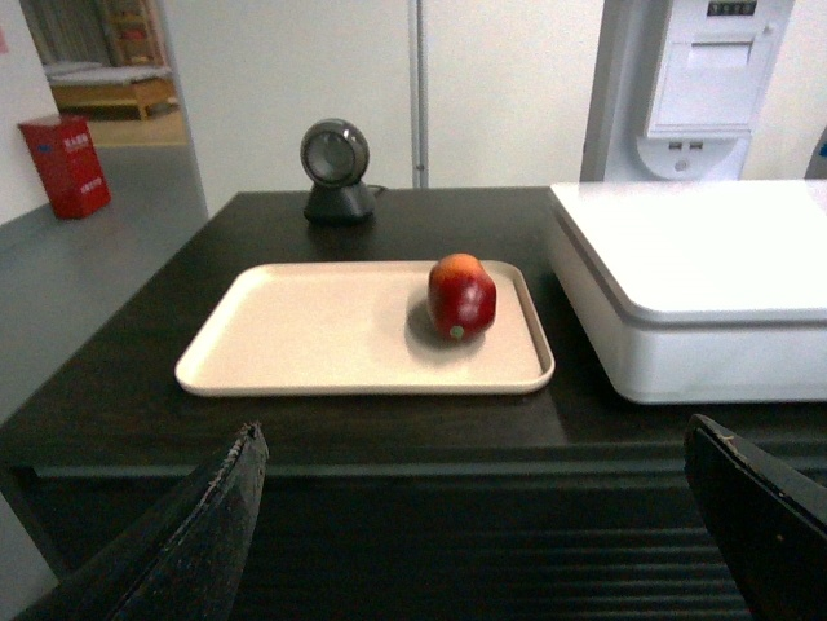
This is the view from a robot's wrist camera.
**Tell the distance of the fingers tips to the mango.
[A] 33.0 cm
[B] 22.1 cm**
A

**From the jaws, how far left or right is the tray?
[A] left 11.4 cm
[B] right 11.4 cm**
A

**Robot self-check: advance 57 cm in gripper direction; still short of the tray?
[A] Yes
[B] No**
B

